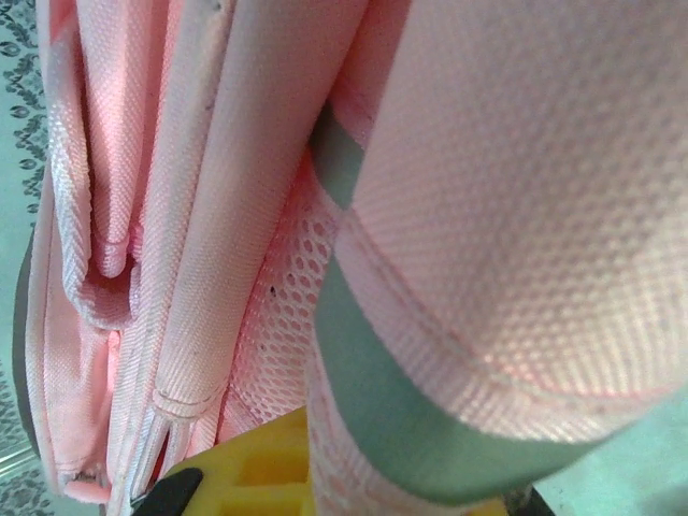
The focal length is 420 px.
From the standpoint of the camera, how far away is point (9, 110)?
0.399 m

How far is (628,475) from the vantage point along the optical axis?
0.175 metres

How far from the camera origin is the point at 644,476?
0.170 m

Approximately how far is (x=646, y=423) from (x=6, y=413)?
0.867m

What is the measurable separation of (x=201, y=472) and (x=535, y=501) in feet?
0.156

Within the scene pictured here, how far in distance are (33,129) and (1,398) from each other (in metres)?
0.472

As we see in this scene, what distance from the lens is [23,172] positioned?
0.446m

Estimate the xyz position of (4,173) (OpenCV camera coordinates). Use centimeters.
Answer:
(-35.3, -9.3, 43.5)

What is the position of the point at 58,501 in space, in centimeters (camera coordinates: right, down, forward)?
(-50.9, 42.6, 74.6)

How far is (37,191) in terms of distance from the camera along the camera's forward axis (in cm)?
46.9

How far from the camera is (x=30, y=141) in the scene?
430 millimetres

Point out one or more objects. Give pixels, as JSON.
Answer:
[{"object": "grey strip", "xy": [366, 398]}]

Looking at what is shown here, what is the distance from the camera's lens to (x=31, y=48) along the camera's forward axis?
0.378m

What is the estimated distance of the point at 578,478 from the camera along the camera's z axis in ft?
0.626
